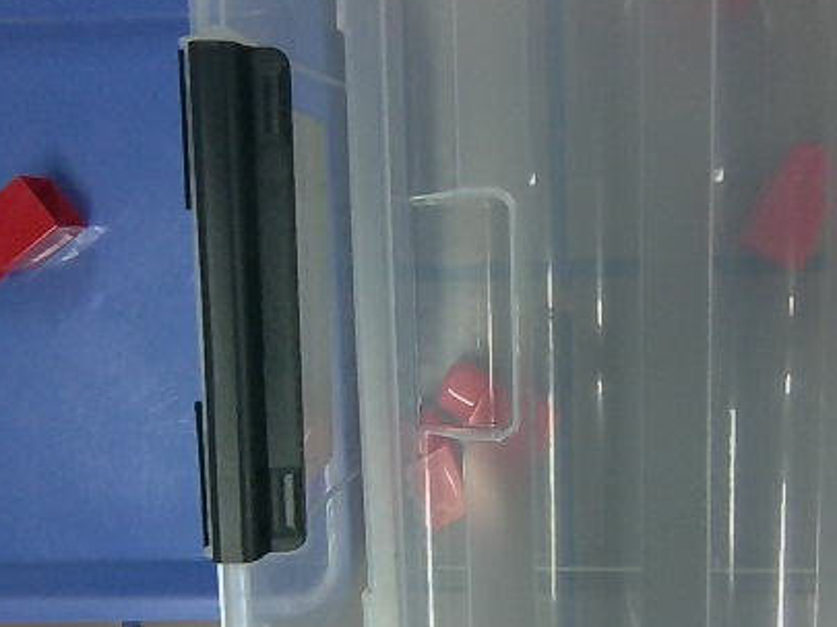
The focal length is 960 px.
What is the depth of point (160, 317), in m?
0.489
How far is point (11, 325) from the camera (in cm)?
49.3
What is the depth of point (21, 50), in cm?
47.0
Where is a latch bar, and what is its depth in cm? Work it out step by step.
Position in the image: (251, 359)
Edge pixels: (233, 42), (257, 559)
Span in the image = √((257 − 233)² + (559 − 42)²) = 518 px
Actual span ≈ 16.9 cm
Distance = focal length × actual span / span in the image = 960 × 16.9 / 518 = 31.3 cm
